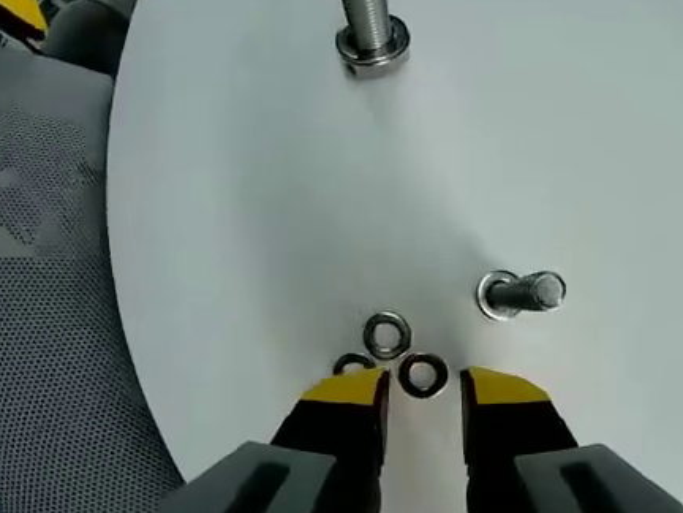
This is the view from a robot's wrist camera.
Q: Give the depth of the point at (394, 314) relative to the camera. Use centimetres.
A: ~13.4 cm
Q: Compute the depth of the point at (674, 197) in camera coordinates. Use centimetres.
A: ~10.4 cm
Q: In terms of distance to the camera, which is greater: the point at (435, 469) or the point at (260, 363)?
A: the point at (260, 363)
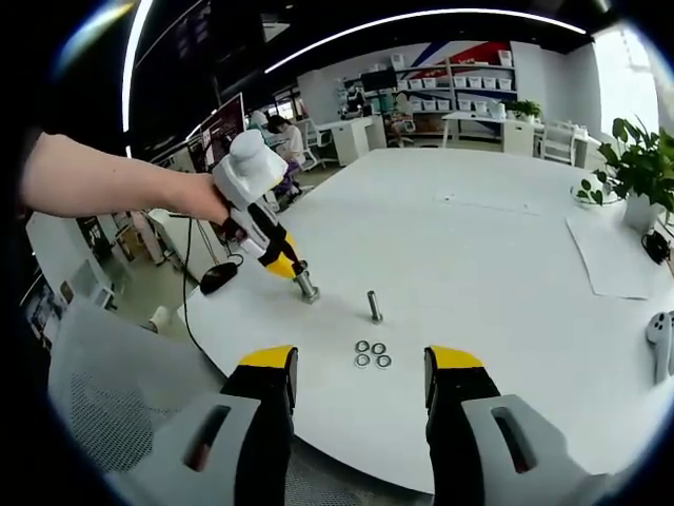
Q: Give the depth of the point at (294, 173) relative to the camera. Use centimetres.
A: ~271.9 cm
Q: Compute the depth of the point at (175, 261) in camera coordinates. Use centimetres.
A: ~222.3 cm
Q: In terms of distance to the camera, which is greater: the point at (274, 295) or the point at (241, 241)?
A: the point at (274, 295)
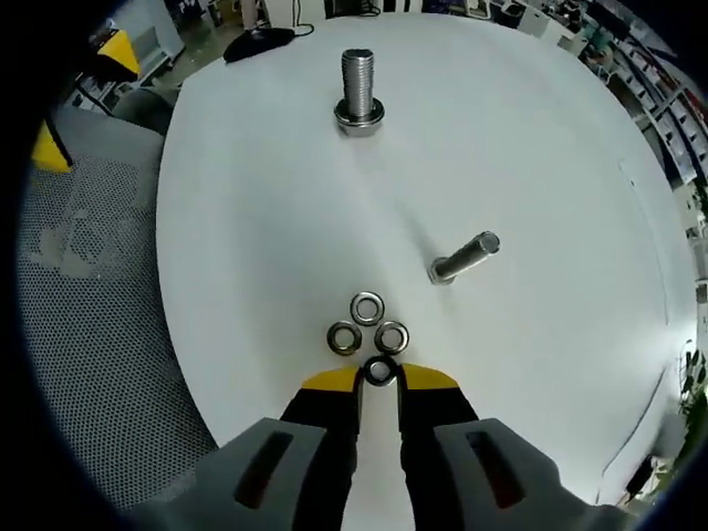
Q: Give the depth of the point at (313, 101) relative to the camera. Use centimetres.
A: ~17.1 cm
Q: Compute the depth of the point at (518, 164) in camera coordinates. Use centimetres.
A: ~16.0 cm
